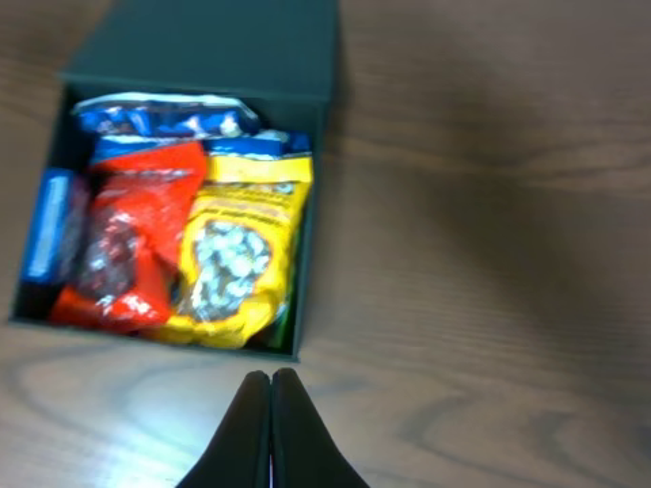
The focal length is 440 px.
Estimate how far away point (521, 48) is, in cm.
39.9
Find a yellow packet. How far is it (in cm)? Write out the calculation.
Location: (246, 212)
Opposite edges: (184, 229), (288, 268)
Apparent size = sqrt((288 - 184)**2 + (268 - 229)**2) = 111 px
True size ~ 8.2 cm
Depth = focal length * true size / apparent size = 440 * 8.2 / 111 = 32.5 cm
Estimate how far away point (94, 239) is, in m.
0.327
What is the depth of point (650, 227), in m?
0.361
